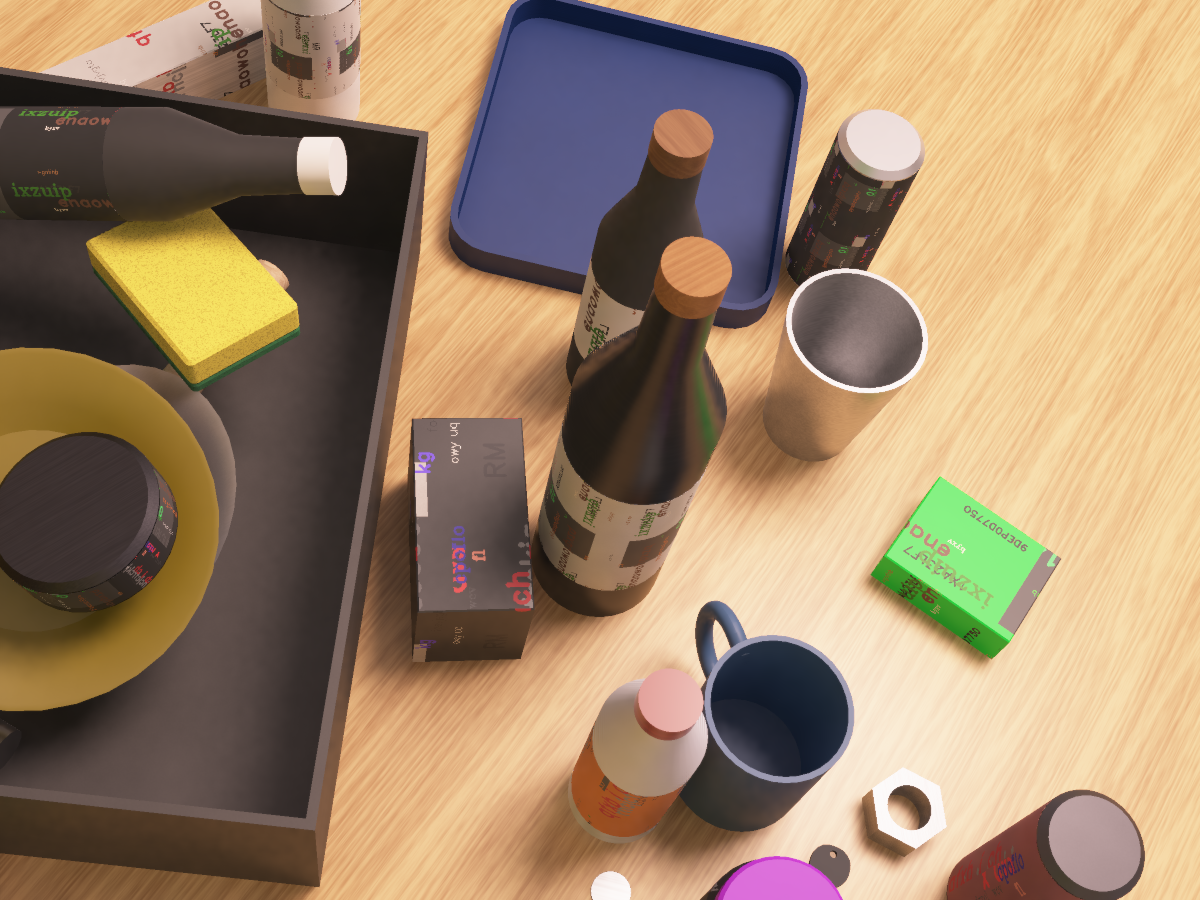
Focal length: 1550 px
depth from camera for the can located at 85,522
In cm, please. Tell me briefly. 74.2 centimetres, roughly.
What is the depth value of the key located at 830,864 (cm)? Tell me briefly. Roughly 83.9 centimetres from the viewpoint.
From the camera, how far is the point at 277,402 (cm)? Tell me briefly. Roughly 92.0 centimetres.
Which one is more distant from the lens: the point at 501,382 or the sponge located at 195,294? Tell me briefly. The point at 501,382.
